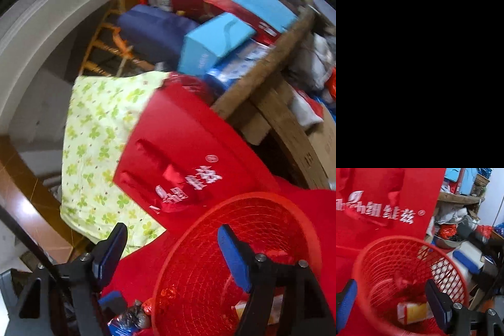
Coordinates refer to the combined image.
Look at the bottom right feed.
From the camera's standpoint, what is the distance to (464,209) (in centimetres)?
117.4

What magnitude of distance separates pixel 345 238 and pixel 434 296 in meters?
0.33

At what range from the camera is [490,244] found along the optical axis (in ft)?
0.44

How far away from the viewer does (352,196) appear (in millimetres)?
257

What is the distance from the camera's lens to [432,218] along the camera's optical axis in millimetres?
781

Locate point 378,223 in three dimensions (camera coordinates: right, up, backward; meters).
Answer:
(-0.107, 0.075, -0.309)

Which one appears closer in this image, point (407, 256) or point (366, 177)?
point (366, 177)

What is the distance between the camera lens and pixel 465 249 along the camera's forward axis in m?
1.59

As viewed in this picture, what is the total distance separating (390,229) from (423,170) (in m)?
0.18

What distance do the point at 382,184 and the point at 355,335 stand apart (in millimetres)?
350

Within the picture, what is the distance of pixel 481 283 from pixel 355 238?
0.33 m

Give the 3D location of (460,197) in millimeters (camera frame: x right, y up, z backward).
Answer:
(290, 353, -762)

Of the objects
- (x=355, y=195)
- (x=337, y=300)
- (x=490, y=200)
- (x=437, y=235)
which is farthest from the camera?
(x=490, y=200)

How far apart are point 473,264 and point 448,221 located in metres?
1.02

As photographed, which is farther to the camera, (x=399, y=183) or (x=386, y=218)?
(x=386, y=218)

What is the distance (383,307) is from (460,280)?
198 mm

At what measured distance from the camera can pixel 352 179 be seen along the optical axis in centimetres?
22.8

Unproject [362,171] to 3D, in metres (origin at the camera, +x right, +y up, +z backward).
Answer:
(-0.121, 0.188, -0.223)

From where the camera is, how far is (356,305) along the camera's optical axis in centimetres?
25.8

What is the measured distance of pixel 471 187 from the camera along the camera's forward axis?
1043mm

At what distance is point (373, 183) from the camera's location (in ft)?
0.81

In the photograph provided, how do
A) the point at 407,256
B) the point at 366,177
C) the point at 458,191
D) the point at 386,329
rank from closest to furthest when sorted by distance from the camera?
the point at 386,329 < the point at 366,177 < the point at 407,256 < the point at 458,191

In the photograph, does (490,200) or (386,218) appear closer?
(386,218)
